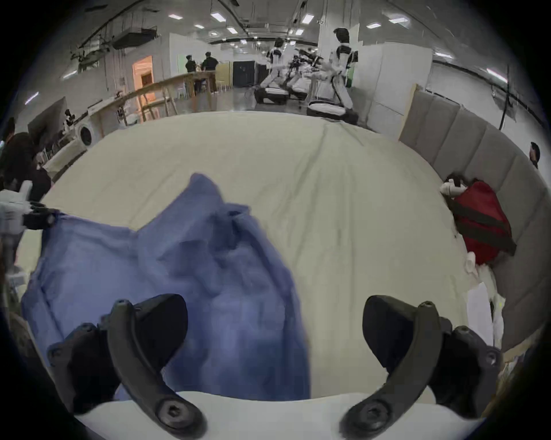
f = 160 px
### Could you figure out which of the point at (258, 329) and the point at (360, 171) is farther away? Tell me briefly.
The point at (360, 171) is further away.

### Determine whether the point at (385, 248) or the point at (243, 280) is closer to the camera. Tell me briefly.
That's the point at (243, 280).

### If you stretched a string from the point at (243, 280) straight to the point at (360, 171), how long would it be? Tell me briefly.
Best guess: 35.2 cm.

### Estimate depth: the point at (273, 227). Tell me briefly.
21.8 cm.

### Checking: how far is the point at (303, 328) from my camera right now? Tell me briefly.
It's about 13.7 cm away.

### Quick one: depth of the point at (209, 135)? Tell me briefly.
43.9 cm.

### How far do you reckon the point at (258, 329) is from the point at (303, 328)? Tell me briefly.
Somewhere around 4.4 cm.

